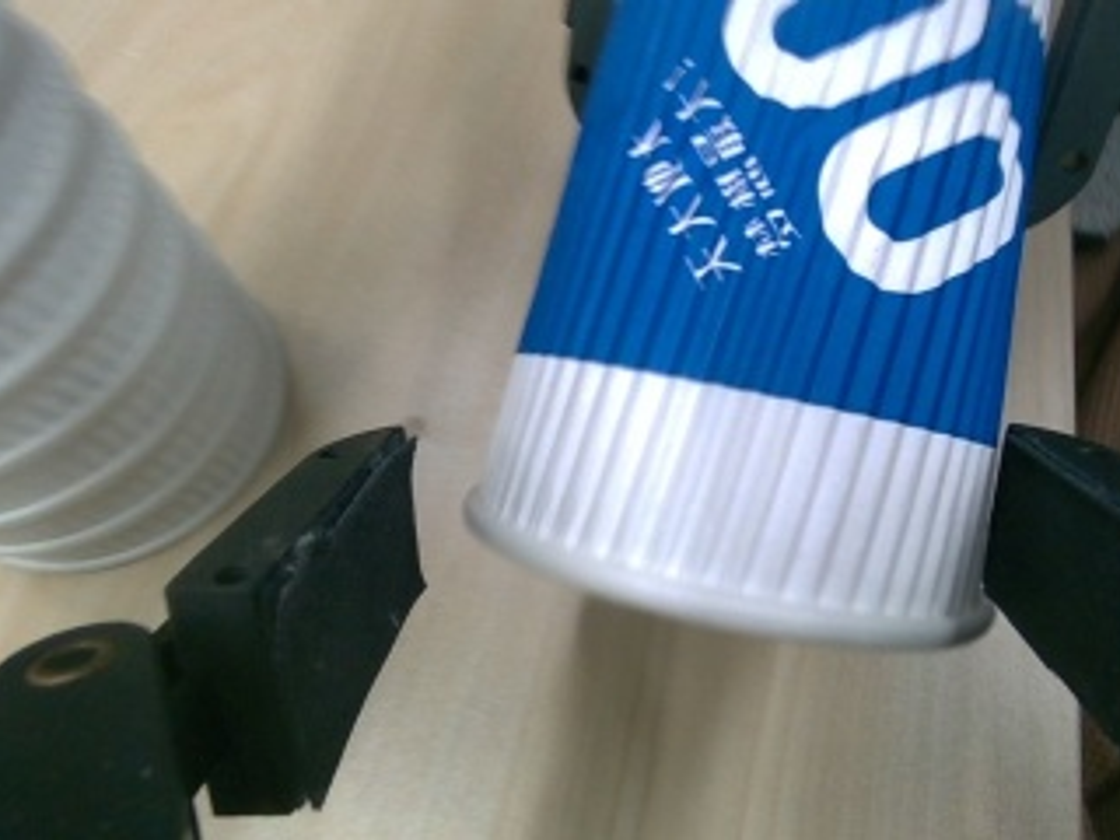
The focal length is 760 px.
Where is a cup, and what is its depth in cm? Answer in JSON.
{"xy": [743, 463], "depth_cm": 7.9}
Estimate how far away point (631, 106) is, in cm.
8.9
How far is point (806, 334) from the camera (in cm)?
8.0
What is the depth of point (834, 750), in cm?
14.9
